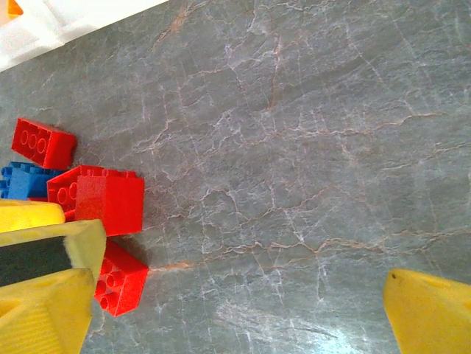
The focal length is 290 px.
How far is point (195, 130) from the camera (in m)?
0.188
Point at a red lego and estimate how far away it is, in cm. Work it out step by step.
Location: (110, 197)
Edges: (107, 235), (111, 170)
Size in pixels = sqrt((111 - 107)^2 + (235 - 170)^2) = 65 px
Actual size: about 4.3 cm
Depth = focal length * actual size / size in pixels = 290 * 4.3 / 65 = 19.2 cm
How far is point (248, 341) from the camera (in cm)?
15.9
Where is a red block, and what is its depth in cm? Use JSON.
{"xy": [123, 276], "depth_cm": 18.5}
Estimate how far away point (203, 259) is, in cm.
17.8
